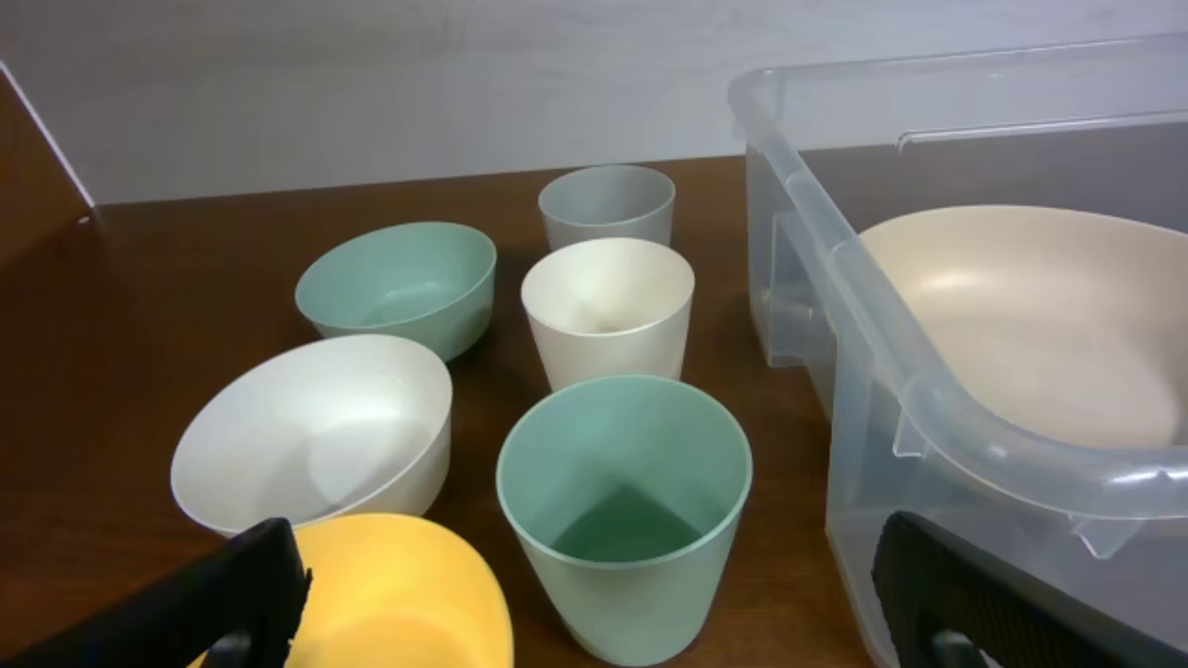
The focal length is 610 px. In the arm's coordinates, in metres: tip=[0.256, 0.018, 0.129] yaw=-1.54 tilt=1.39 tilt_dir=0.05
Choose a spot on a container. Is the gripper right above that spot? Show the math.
Container: pixel (1045, 127)
Spot straight below the gripper: below the picture
Gap right in the picture ≈ 0.237 m
Gap up in the picture ≈ 0.267 m
Picture right, in the arm's axes = (cos(yaw), sin(yaw)) = (cos(-1.54), sin(-1.54)) = (0.031, -1.000)
Picture up, in the arm's axes = (-sin(yaw), cos(yaw)) = (1.000, 0.031)
Move = gap right × picture right + gap up × picture up = 0.237 × (0.031, -1.000) + 0.267 × (1.000, 0.031) = (0.274, -0.229) m
Goal = tip + move = (0.256, 0.018) + (0.274, -0.229) = (0.530, -0.211) m
Distance to move = √(0.274² + (-0.229)²) = 0.357 m
Lined up (within 0.02 m)? 0.357 ≥ 0.02, so no
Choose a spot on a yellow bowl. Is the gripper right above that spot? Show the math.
Yellow bowl: pixel (405, 609)
Spot straight below the gripper: below the picture
Gap right in the picture ≈ -0.085 m
Gap up in the picture ≈ 0.067 m
Picture right, in the arm's axes = (cos(yaw), sin(yaw)) = (cos(-1.54), sin(-1.54)) = (0.031, -1.000)
Picture up, in the arm's axes = (-sin(yaw), cos(yaw)) = (1.000, 0.031)
Move = gap right × picture right + gap up × picture up = -0.085 × (0.031, -1.000) + 0.067 × (1.000, 0.031) = (0.064, 0.087) m
Goal = tip + move = (0.256, 0.018) + (0.064, 0.087) = (0.320, 0.105) m
Distance to move = √(0.064² + 0.087²) = 0.108 m
Lined up (within 0.02 m)? 0.108 ≥ 0.02, so no
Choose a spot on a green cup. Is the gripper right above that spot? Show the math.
Green cup: pixel (624, 457)
Spot straight below the gripper: below the picture
Gap right in the picture ≈ 0.003 m
Gap up in the picture ≈ 0.102 m
Picture right, in the arm's axes = (cos(yaw), sin(yaw)) = (cos(-1.54), sin(-1.54)) = (0.031, -1.000)
Picture up, in the arm's axes = (-sin(yaw), cos(yaw)) = (1.000, 0.031)
Move = gap right × picture right + gap up × picture up = 0.003 × (0.031, -1.000) + 0.102 × (1.000, 0.031) = (0.102, 0.000) m
Goal = tip + move = (0.256, 0.018) + (0.102, 0.000) = (0.358, 0.018) m
Distance to move = √(0.102² + 0.000²) = 0.102 m
Lined up (within 0.02 m)? 0.102 ≥ 0.02, so no
